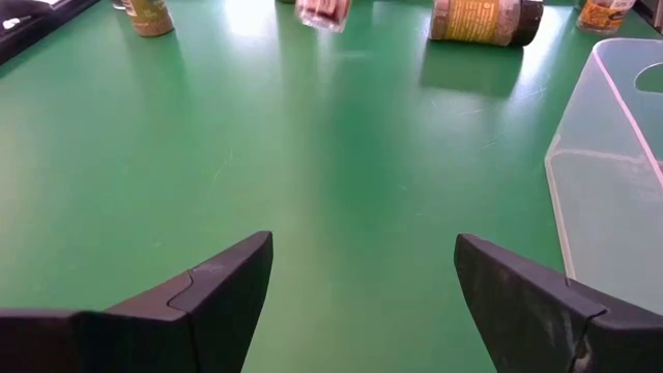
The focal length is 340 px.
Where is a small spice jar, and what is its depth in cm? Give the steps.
Pixel: (498, 22)
Edges: (431, 22), (539, 22)
Size in pixels = 539 - 431 = 108 px
True size ≈ 10.3 cm
Distance from the camera = focal length × true size / size in pixels = 340 × 10.3 / 108 = 32.4 cm
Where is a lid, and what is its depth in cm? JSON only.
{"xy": [521, 34], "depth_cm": 33.7}
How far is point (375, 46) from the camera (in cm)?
36.6
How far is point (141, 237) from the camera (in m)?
0.211
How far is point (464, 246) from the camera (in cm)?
10.0
